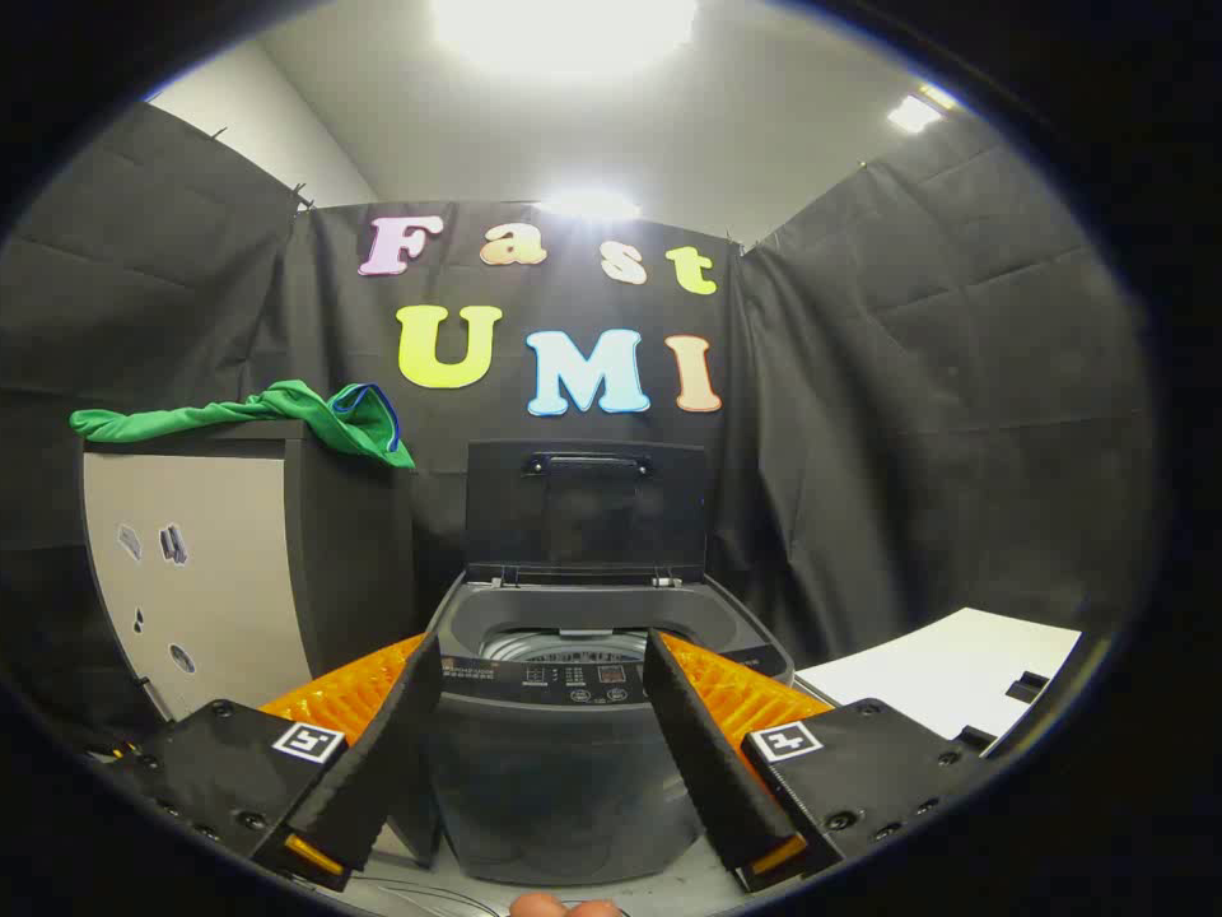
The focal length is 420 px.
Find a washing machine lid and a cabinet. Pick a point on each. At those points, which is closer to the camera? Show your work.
Washing machine lid: at (587, 510), depth ≈ 56.8 cm
Cabinet: at (209, 573), depth ≈ 25.8 cm
Comparison: 25.8 < 56.8
Closer to the camera: cabinet
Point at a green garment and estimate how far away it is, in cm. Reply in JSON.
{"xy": [264, 405], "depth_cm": 25.4}
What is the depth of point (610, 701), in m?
0.277
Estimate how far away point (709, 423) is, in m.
1.209
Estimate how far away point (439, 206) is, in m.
1.189
